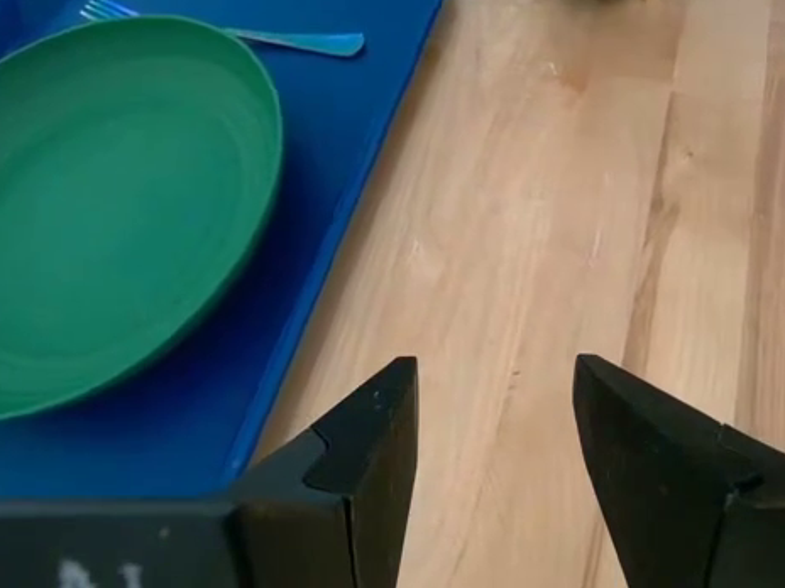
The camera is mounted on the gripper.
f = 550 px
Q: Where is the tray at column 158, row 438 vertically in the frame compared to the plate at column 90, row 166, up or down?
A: Down.
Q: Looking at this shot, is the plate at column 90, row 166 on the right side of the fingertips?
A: No.
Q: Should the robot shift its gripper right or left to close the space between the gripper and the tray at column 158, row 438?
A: Left.
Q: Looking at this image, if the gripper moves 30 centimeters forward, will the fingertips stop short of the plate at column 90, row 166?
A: No.
